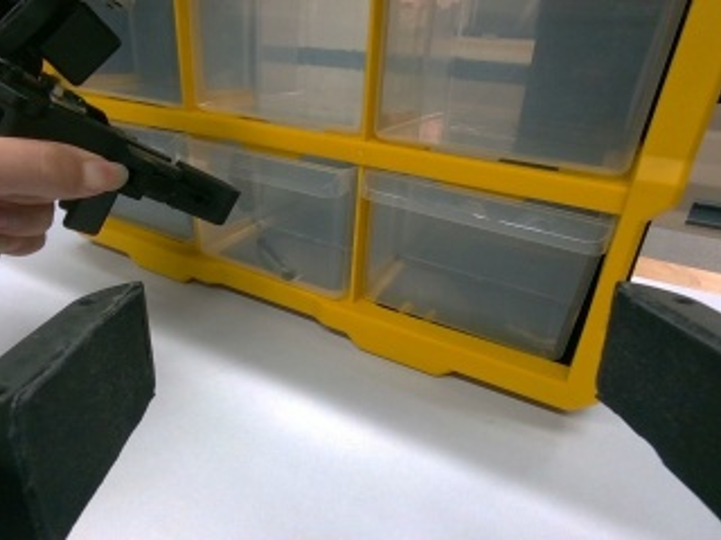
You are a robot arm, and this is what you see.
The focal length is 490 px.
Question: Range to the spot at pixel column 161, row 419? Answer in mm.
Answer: Approx. 230 millimeters.

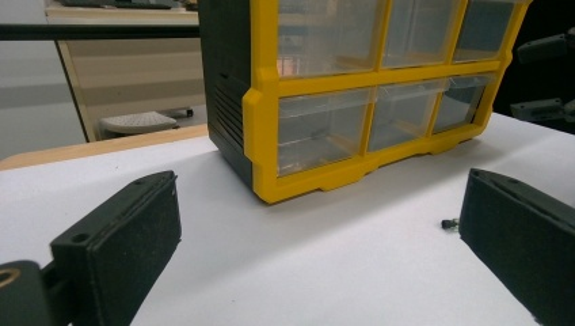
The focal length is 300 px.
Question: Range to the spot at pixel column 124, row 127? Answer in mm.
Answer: Approx. 1538 millimeters.

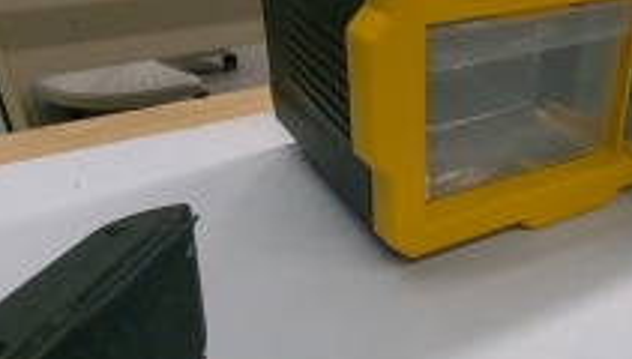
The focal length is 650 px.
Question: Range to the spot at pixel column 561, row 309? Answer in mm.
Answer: Approx. 254 millimeters.

